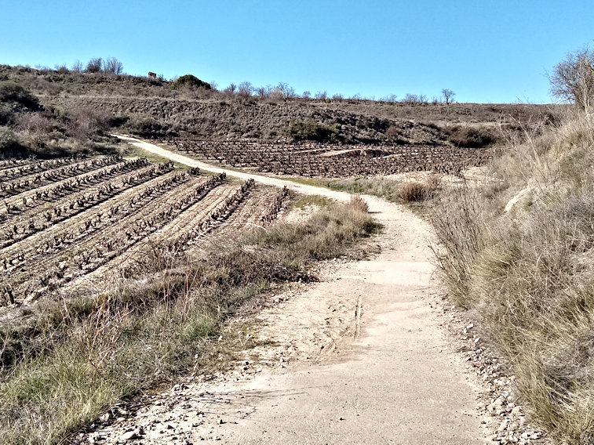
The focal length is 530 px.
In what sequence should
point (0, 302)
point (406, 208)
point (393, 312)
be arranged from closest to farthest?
point (393, 312)
point (0, 302)
point (406, 208)

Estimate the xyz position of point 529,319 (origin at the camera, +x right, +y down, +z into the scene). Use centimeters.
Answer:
(206, 86, 484)

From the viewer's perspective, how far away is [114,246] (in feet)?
43.1

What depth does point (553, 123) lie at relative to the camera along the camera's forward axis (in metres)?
15.0

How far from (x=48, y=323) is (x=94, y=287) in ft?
6.05

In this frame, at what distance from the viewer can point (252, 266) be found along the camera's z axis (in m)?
9.54

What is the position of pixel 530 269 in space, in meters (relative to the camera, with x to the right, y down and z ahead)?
(2.29, 0.46, 5.33)

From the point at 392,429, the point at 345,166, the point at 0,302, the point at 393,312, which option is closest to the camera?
the point at 392,429

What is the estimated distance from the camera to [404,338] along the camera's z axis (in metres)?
6.05

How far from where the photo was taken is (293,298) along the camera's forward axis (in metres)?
8.32

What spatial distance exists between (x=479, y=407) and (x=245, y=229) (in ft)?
38.2

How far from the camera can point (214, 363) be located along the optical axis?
540cm

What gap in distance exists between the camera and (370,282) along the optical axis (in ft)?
30.4

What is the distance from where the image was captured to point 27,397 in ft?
14.3

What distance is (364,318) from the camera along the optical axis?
23.2 ft

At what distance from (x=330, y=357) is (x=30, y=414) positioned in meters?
2.87

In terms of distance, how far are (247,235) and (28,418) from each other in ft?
31.9

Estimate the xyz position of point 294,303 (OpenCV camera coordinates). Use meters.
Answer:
(-0.04, 1.22, 8.01)

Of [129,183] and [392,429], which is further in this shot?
[129,183]

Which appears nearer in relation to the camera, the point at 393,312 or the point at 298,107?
the point at 393,312

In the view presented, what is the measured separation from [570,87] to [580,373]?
41.4ft

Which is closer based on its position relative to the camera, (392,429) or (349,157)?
(392,429)

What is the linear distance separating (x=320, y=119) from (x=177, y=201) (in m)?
38.7
